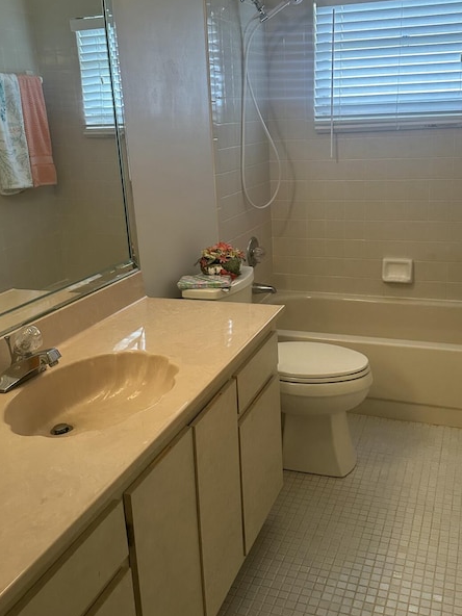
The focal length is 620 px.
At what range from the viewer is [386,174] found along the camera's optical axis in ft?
10.9

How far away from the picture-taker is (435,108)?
3.13m

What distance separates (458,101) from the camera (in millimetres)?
3078

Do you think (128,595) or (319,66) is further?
(319,66)

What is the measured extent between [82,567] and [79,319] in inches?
37.0

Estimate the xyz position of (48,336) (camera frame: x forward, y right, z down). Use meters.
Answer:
(1.76, -0.51, 0.08)

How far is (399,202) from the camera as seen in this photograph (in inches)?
131

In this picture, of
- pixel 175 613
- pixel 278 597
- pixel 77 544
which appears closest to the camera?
pixel 77 544

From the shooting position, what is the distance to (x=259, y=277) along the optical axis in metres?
3.56

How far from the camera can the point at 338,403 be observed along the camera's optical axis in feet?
7.96

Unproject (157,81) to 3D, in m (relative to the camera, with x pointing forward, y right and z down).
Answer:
(2.28, -0.27, -0.84)

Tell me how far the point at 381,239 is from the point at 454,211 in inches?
16.5

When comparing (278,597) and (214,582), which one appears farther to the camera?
(278,597)

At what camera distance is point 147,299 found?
2.22 m

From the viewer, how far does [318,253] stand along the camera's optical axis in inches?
142

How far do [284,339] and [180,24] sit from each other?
150 centimetres

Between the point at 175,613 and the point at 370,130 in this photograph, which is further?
the point at 370,130

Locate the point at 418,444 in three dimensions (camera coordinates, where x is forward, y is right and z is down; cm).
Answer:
(274, 84, 61)

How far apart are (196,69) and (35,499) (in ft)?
6.60

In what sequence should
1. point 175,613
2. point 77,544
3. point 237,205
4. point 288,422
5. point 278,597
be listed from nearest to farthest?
point 77,544 < point 175,613 < point 278,597 < point 288,422 < point 237,205

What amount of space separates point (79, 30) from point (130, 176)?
49 cm

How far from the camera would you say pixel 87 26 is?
6.17 ft

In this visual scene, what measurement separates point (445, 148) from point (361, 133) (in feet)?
1.49
